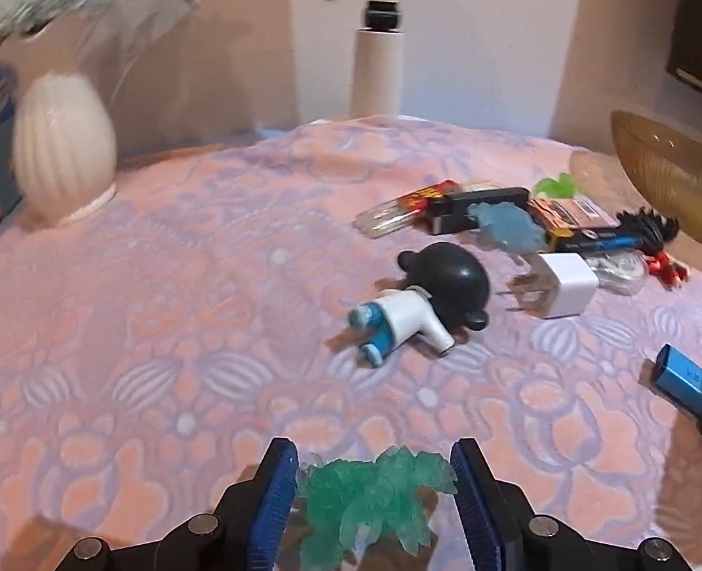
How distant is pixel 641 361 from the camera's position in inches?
6.69

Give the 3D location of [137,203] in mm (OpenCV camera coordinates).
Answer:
(-166, -69, 281)

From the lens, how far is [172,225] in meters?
0.254

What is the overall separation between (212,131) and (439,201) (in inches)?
12.65

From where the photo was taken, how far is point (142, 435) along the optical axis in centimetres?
13.6

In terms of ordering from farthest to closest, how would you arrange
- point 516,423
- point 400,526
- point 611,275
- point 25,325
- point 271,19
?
point 271,19 > point 611,275 > point 25,325 > point 516,423 > point 400,526

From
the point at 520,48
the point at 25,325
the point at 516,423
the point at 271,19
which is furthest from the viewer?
the point at 520,48

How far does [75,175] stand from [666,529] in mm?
413

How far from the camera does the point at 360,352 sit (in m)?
0.173

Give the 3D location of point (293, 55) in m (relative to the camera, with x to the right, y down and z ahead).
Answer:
(-0.065, -0.258, 0.394)

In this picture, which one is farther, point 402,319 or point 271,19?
point 271,19

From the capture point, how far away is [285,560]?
104mm

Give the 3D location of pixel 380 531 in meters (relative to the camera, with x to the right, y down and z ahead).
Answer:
(0.007, 0.065, 0.092)

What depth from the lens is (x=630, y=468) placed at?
12.4cm

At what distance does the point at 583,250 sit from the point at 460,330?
0.099m

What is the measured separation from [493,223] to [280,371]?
0.491 feet

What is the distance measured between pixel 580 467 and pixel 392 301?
0.338 feet

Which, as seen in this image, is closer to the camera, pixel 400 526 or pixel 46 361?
pixel 400 526

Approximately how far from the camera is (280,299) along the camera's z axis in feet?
0.651

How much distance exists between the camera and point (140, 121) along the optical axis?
1.341 feet

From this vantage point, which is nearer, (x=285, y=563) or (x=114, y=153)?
(x=285, y=563)

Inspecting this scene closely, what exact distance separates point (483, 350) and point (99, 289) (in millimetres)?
212

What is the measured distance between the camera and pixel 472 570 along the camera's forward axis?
100 millimetres
